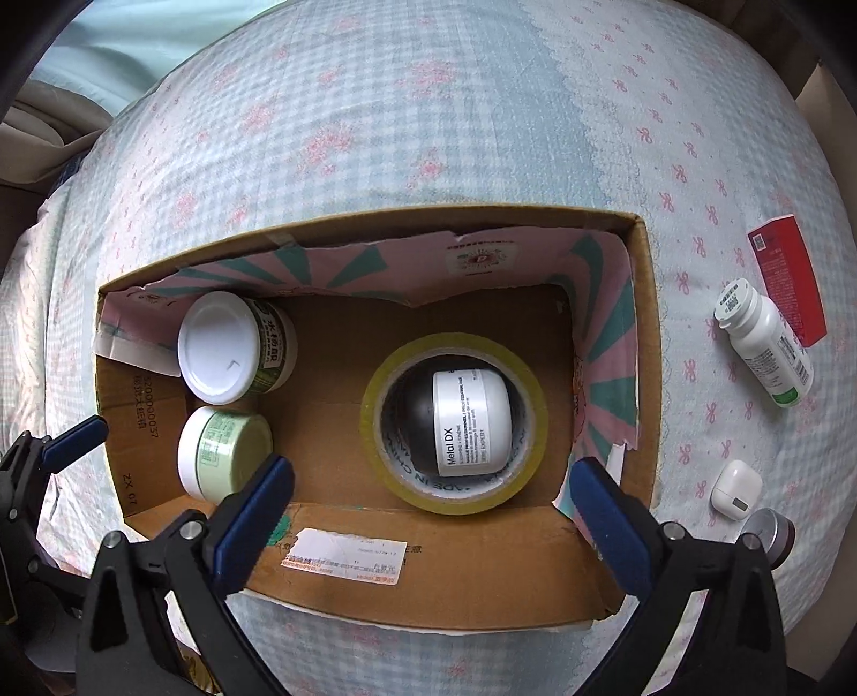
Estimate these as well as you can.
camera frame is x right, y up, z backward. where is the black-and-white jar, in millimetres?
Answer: (16, -25, -145)
